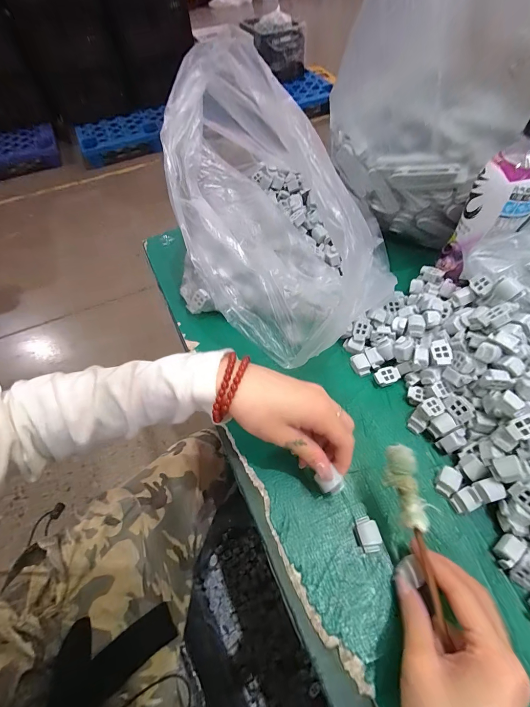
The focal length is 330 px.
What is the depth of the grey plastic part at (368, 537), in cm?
28.0
